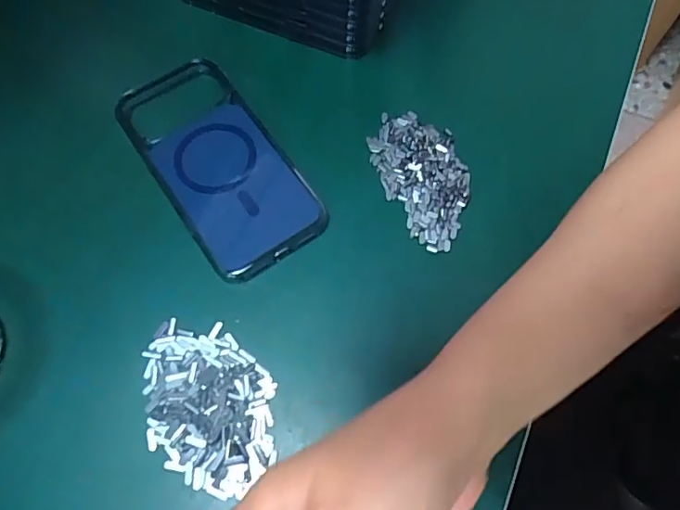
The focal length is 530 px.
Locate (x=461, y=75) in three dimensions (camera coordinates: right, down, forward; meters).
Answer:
(0.131, -0.193, 0.576)

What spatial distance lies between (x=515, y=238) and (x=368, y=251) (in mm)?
404

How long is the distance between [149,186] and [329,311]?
0.475 feet

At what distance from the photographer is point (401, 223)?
34.9 cm

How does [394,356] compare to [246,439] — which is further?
[394,356]

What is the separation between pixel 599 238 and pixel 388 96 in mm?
400

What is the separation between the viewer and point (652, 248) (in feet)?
0.756

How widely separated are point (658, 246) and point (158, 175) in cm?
29.1

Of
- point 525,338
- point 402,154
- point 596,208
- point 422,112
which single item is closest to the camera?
point 525,338

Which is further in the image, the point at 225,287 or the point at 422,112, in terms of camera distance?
the point at 422,112

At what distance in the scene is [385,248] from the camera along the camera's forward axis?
0.343 metres

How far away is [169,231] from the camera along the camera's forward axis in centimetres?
34.6

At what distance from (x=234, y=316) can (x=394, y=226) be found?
117 mm

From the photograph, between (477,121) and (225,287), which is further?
(477,121)

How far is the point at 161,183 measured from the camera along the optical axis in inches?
13.91

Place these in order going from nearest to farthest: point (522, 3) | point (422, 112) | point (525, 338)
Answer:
point (525, 338) → point (522, 3) → point (422, 112)

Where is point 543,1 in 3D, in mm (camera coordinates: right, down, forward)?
(181, -226, 476)

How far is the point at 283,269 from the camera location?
1.103 feet

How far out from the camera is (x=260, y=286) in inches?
13.07

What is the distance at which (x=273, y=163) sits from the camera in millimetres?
359

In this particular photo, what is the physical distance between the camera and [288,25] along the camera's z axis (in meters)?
0.399

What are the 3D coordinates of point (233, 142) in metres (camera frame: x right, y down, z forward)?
(-0.072, -0.076, 0.362)

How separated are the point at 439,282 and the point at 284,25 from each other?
0.739 ft
